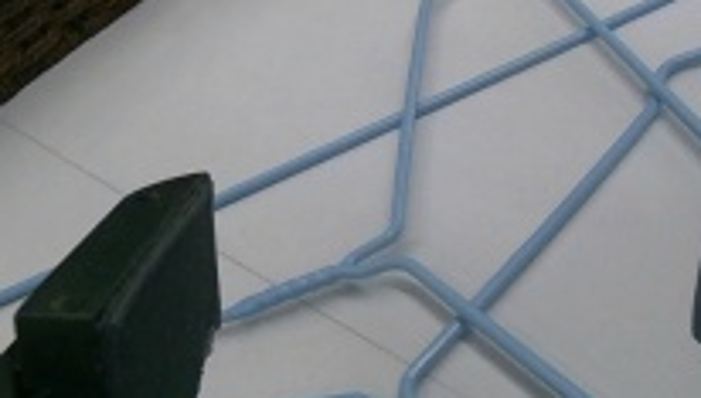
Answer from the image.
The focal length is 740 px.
### Depth to pixel 457,369, please.
approximately 7.8 inches

### Which is the closer of the two, pixel 124,66 or pixel 32,219?
pixel 32,219

### Next: pixel 267,369 or pixel 403,39, which is closer to the camera?
pixel 267,369

### Quick one: depth of pixel 25,164?
approximately 12.4 inches

### At what distance from the camera does pixel 161,96 appear?
approximately 12.8 inches

### Based on this photo, what's the distance between pixel 267,369 and pixel 403,39?
approximately 6.1 inches

